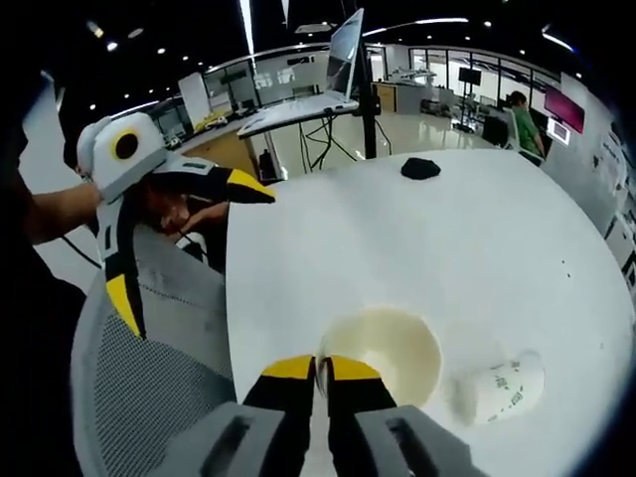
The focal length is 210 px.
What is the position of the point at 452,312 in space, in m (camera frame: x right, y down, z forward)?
(0.164, 0.068, 0.214)

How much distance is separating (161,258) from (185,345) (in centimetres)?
11.7

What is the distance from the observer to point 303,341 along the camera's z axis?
0.224 meters

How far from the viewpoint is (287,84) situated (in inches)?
157.95

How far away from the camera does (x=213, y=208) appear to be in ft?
2.260

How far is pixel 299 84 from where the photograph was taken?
4047mm

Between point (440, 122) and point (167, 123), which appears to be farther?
point (167, 123)

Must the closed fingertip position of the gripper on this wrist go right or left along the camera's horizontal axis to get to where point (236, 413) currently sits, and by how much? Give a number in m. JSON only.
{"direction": "left", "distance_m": 0.039}

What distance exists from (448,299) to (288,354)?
20.7 centimetres

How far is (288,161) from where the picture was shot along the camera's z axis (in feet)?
7.592

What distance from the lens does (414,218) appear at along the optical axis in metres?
0.329

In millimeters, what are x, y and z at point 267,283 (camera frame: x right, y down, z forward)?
(-72, 37, 284)

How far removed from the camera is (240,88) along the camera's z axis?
388.9 cm

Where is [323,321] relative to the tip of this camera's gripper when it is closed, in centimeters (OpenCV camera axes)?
(-0.7, 2.0, 11.0)

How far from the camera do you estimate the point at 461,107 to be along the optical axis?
2910 mm

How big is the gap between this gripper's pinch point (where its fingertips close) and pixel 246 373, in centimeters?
14.5

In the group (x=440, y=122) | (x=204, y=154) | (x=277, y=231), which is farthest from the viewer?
(x=440, y=122)

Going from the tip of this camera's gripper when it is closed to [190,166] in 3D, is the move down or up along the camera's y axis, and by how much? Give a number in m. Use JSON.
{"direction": "up", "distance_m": 0.144}

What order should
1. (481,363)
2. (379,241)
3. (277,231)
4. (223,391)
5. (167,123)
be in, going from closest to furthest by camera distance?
(481,363) → (223,391) → (379,241) → (277,231) → (167,123)

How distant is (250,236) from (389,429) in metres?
0.355

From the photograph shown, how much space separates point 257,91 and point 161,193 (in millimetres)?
5886

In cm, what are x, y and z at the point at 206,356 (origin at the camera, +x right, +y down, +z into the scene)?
(-14.0, 12.3, 21.1)

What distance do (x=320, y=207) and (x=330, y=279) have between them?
16.3cm

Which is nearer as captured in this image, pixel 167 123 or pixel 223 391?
pixel 223 391

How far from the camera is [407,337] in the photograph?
4.58 inches

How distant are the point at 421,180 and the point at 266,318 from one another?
41.4 centimetres

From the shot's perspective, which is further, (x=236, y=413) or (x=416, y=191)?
(x=416, y=191)
